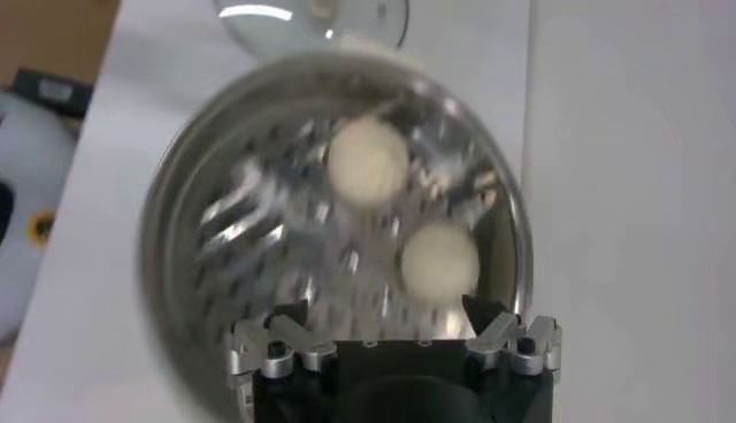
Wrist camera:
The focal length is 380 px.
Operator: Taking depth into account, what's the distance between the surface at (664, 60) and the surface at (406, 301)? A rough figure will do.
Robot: 517mm
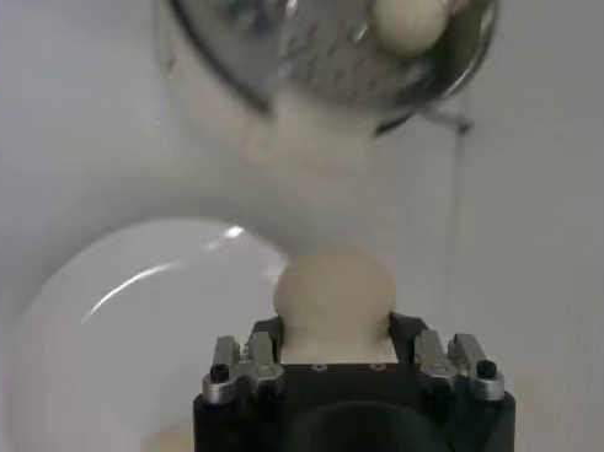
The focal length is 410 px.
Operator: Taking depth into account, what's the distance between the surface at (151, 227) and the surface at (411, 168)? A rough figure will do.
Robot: 363mm
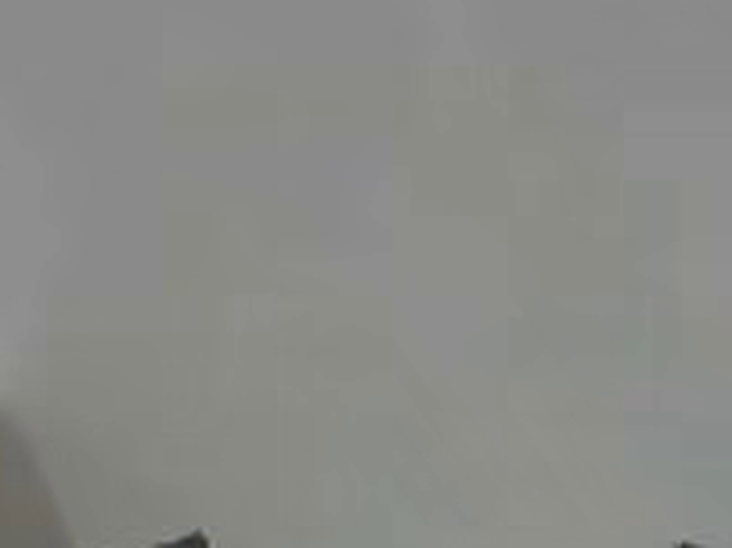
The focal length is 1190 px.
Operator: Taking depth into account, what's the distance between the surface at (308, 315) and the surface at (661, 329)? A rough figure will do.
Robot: 215mm
